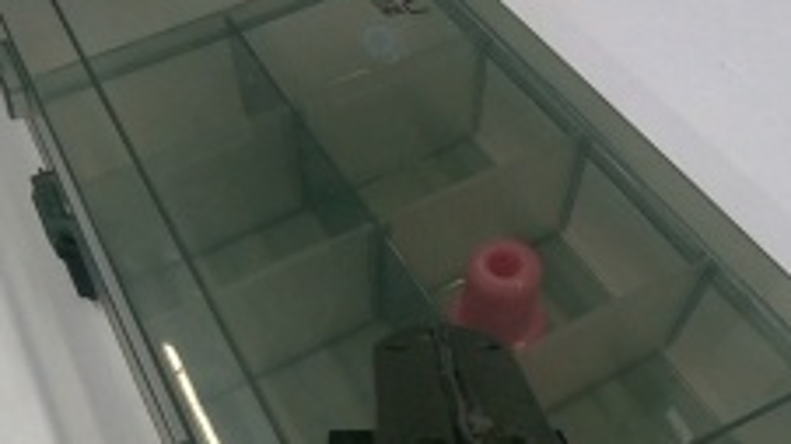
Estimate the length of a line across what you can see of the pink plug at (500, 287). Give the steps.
Physical size: about 1.8 cm
Endpoints: (468, 274), (539, 304)
Size in the image = sqrt((539 - 468)^2 + (304 - 274)^2) = 77 px
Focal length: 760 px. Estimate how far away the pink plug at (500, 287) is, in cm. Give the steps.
Depth = focal length * physical size / size in the image = 760 * 1.8 / 77 = 17.8 cm
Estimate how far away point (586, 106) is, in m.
0.201
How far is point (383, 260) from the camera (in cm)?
18.9
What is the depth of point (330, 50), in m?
0.220
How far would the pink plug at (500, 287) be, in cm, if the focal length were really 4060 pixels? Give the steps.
Depth = focal length * physical size / size in the image = 4060 * 1.8 / 77 = 94.9 cm
